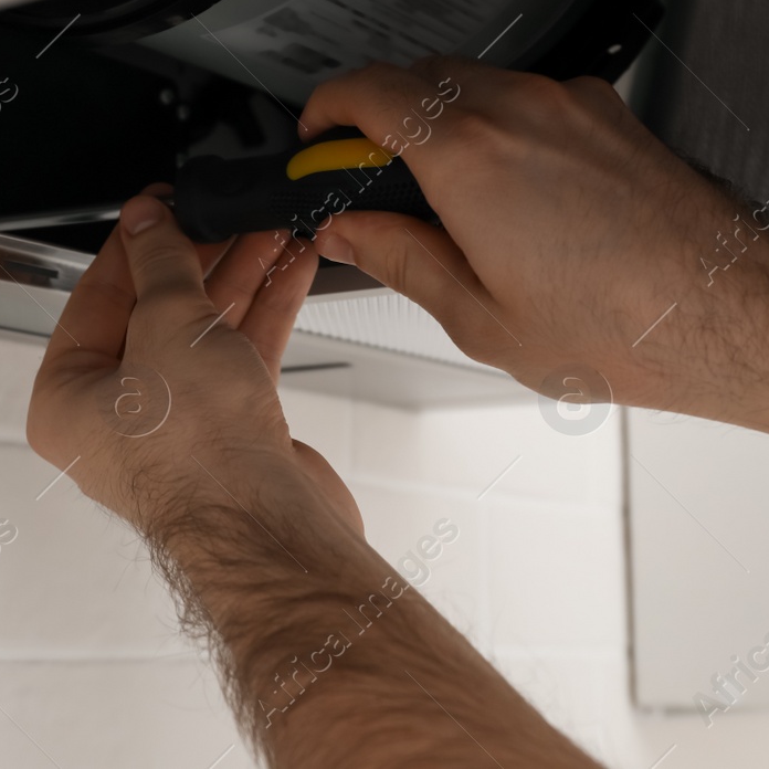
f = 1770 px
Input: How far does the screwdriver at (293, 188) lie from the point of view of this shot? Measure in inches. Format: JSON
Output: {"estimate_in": 21.0}
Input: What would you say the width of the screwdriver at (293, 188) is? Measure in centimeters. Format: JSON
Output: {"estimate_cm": 2.6}
